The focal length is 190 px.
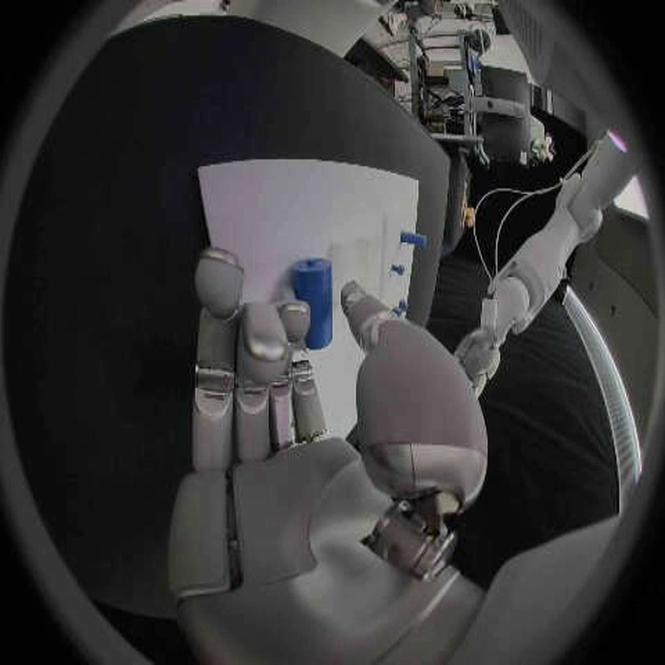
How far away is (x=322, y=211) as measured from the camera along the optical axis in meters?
0.161

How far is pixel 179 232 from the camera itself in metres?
0.087

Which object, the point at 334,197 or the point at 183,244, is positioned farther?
the point at 334,197

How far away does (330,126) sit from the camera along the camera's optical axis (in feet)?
0.457

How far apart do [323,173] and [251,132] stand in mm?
73

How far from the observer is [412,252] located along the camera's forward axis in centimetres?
36.7

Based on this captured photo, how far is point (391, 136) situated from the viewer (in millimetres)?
211

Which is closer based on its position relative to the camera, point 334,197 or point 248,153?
point 248,153

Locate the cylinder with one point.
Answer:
(315, 299)

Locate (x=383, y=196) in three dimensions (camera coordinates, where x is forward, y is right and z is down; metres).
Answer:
(0.227, 0.076, -0.152)

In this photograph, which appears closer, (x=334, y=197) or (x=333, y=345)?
(x=334, y=197)

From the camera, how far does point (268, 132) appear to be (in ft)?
0.341

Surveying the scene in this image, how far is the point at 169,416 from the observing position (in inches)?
4.26

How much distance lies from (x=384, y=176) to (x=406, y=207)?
0.312 ft

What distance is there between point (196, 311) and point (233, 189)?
0.236ft

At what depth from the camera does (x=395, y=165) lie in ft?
0.788

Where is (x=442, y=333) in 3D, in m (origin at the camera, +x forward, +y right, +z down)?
(1.352, 0.929, 0.007)

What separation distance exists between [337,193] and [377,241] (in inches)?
3.82
